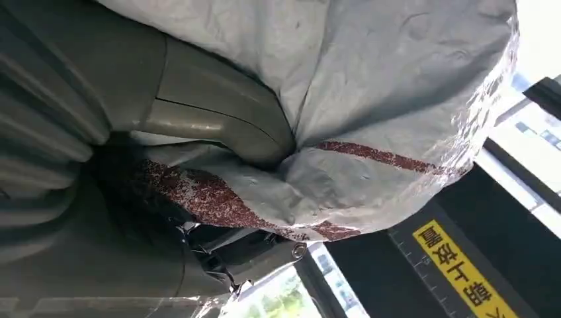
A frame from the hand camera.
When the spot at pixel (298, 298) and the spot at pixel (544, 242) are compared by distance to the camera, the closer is the spot at pixel (544, 242).
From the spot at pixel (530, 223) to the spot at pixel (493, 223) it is 0.026 meters.
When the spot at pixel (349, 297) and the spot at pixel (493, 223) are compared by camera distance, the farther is the spot at pixel (349, 297).
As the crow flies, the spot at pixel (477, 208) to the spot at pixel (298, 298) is 2.921 meters.
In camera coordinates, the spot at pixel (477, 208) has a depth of 0.249 meters.
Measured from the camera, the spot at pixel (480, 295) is 0.222 meters away.
